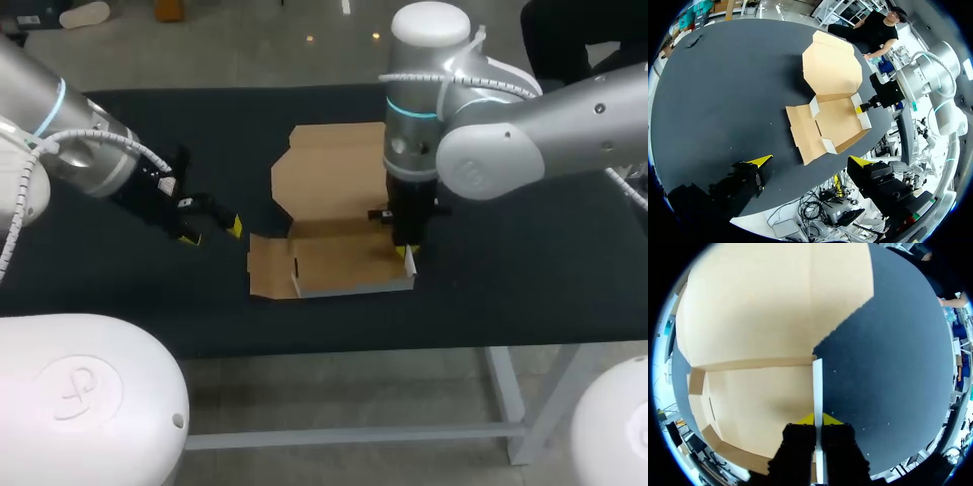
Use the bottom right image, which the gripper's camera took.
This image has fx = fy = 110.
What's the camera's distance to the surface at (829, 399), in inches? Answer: 4.4 in.
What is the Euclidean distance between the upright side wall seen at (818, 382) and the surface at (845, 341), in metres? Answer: 0.057 m.
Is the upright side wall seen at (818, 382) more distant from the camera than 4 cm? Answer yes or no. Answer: Yes.
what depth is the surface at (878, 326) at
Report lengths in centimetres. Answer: 10.8 cm.
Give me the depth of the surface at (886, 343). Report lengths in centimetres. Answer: 10.9 cm.
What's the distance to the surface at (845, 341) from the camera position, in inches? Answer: 4.3 in.
